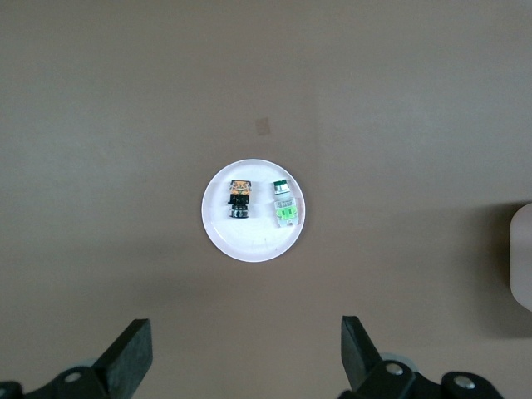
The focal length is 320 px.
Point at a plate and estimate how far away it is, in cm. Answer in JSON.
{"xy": [249, 251], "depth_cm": 59.5}
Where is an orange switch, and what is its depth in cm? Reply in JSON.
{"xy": [239, 200], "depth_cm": 56.7}
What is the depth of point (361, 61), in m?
0.56
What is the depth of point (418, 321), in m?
0.60
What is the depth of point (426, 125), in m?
0.57
